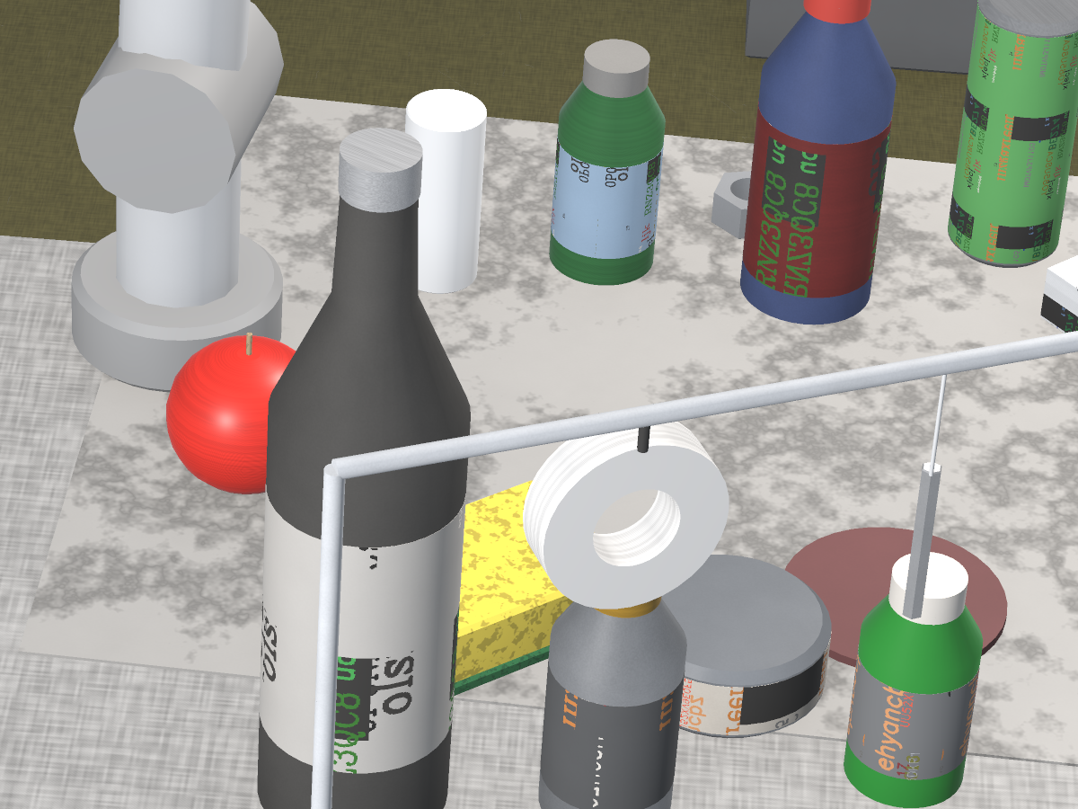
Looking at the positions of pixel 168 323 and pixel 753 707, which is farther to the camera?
pixel 168 323

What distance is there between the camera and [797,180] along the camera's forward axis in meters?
2.022

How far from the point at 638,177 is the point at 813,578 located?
242 millimetres

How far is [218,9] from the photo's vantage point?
74.84 inches

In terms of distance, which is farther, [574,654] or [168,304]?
[168,304]

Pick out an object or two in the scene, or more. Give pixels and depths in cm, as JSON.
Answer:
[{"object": "bottle", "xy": [607, 169], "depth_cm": 204.4}]

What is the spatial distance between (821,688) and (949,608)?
0.106 metres

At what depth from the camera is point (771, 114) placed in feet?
6.614

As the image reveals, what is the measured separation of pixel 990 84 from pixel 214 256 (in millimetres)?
370

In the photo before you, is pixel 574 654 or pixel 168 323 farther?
pixel 168 323

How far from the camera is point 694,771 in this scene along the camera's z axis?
180.4 cm

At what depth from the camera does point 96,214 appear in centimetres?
322.7

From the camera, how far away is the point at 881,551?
192.1 cm

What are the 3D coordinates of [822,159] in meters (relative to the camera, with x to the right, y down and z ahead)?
(0.128, -0.110, 2.013)

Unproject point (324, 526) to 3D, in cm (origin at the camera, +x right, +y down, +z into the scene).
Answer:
(-7.0, 4.0, 145.9)

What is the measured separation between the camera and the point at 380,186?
5.247 ft

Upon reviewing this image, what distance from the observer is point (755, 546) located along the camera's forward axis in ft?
6.317

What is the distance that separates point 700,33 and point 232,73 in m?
1.584
